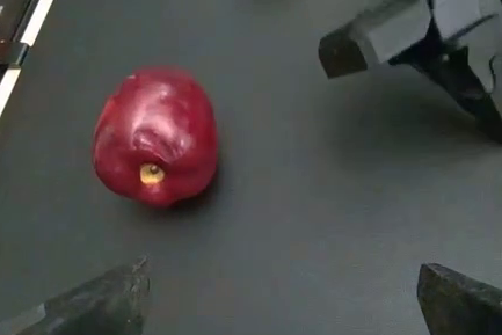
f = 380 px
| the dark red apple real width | 0.065 meters |
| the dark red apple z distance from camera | 0.192 meters |
